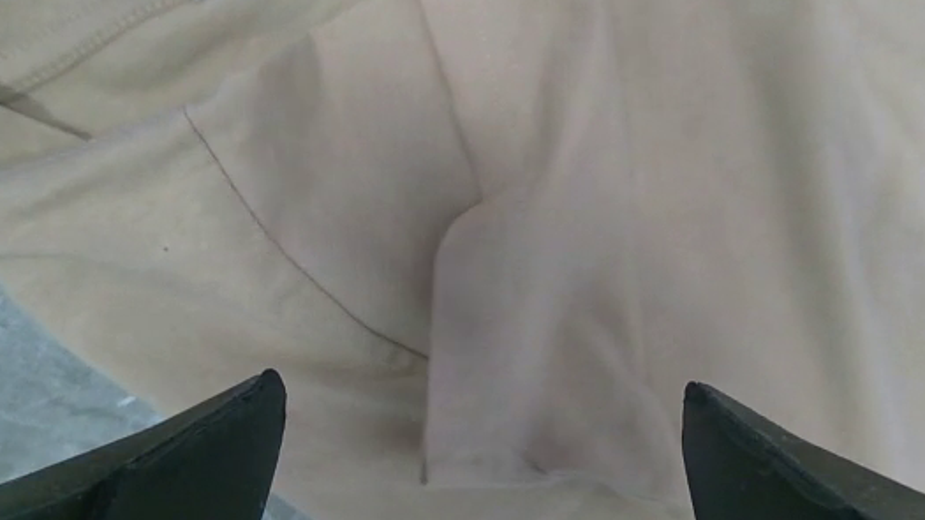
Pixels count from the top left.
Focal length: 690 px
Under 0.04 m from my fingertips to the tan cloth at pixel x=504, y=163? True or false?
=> False.
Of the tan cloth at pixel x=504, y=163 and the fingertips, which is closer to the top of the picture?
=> The tan cloth at pixel x=504, y=163.
